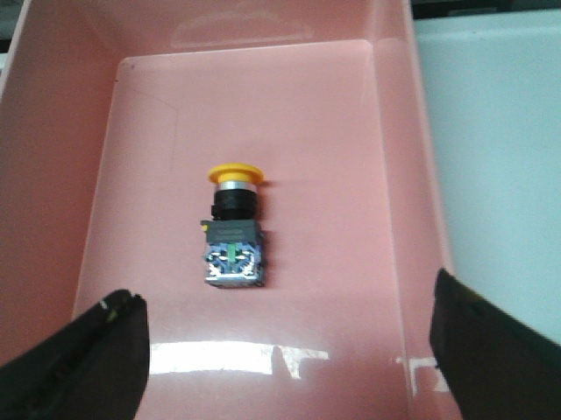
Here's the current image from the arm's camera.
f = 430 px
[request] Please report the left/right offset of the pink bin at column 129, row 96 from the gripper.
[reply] Left: 12.8 cm.
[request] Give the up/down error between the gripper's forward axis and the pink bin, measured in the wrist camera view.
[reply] Up: 2.5 cm.
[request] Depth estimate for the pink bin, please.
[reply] 36.0 cm.
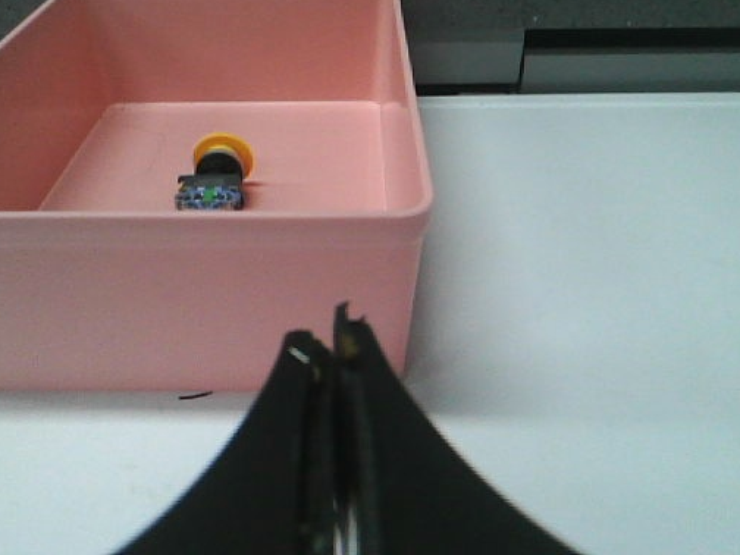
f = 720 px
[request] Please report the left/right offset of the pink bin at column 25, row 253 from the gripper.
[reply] Left: 11.6 cm.
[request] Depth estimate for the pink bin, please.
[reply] 28.0 cm.
